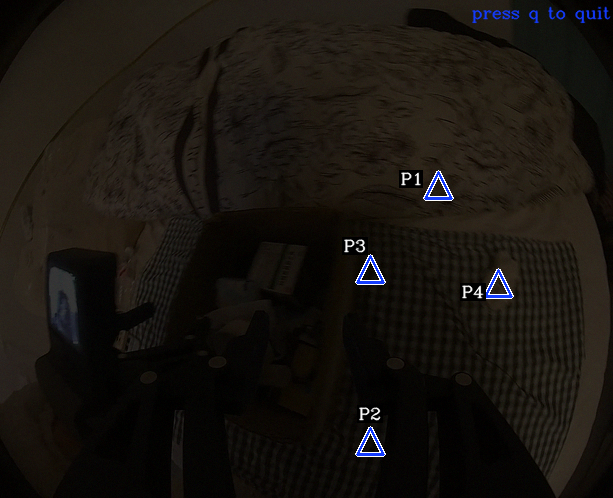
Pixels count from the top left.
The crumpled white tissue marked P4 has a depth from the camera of 10.5 in.
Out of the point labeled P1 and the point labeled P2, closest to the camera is the point labeled P2.
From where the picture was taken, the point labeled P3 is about 15.2 in away.
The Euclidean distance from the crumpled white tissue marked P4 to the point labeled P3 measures 8.6 in.
